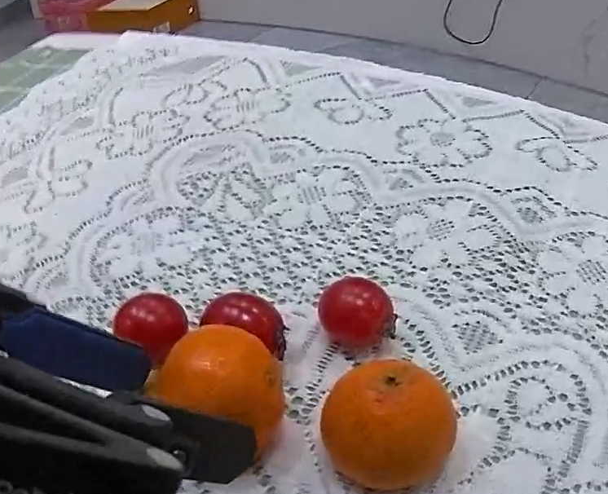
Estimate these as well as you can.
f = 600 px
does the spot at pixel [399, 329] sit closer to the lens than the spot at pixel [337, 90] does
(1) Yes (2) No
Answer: 1
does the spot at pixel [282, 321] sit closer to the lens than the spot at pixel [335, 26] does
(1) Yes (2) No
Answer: 1
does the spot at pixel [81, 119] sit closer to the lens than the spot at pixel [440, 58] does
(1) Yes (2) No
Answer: 1
